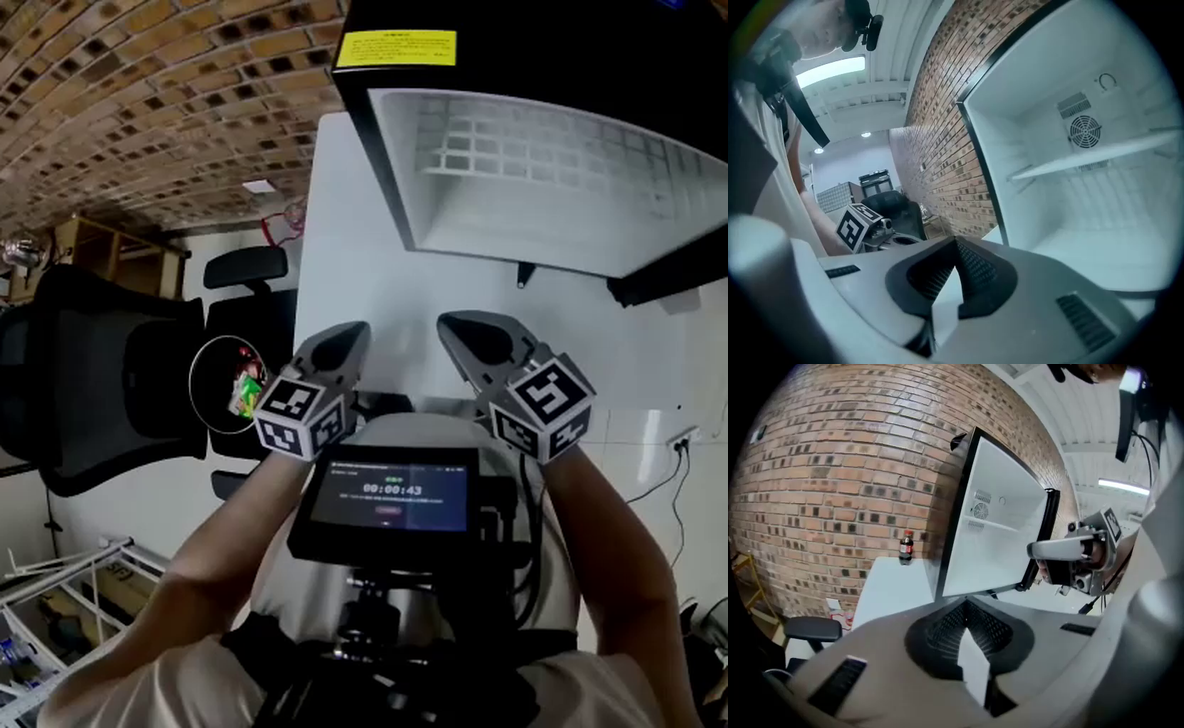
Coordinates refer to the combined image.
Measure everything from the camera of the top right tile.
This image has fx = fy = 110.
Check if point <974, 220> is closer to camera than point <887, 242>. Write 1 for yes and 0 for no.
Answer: 0
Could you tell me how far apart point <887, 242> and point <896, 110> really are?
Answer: About 2.305m
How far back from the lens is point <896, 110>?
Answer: About 1.677m
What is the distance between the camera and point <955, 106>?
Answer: About 0.721m
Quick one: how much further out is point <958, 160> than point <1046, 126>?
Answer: About 0.662m
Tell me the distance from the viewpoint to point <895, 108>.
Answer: About 1.672m
